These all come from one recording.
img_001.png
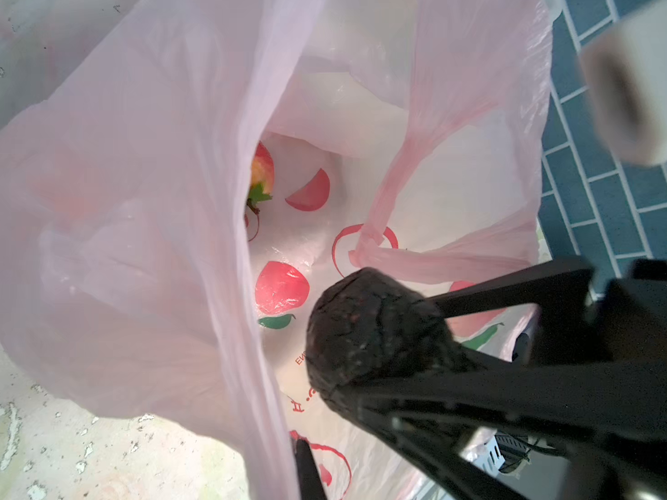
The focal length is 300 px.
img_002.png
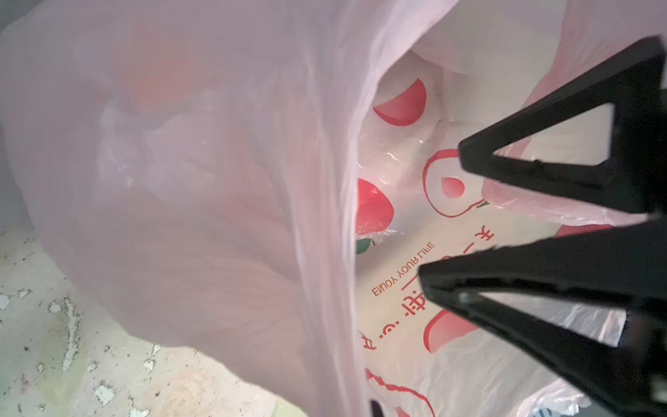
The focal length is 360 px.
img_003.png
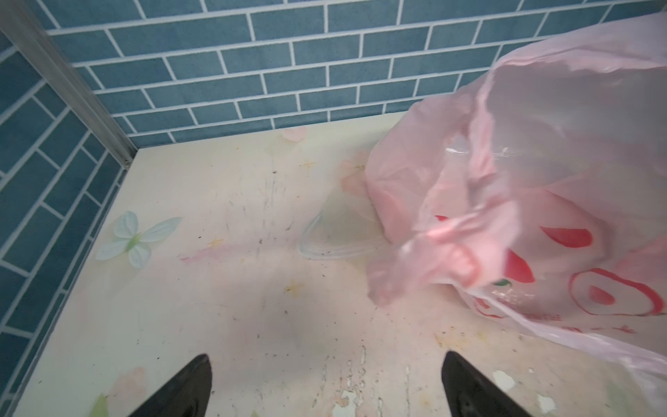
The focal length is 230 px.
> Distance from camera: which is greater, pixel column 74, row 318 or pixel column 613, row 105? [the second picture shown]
pixel column 74, row 318
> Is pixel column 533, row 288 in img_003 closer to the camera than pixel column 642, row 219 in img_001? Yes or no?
yes
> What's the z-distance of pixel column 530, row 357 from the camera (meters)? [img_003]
0.23 metres
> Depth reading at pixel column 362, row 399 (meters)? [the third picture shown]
0.22 metres
